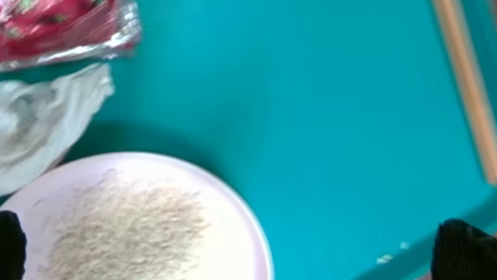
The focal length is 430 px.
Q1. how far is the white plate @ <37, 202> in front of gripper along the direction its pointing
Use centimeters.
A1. 12

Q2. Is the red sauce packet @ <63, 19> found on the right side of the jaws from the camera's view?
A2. no

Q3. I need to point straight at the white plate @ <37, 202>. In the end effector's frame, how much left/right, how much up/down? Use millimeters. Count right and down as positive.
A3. [-111, 98]

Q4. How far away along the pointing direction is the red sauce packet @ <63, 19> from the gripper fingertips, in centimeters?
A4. 16

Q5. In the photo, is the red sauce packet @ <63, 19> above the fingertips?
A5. yes

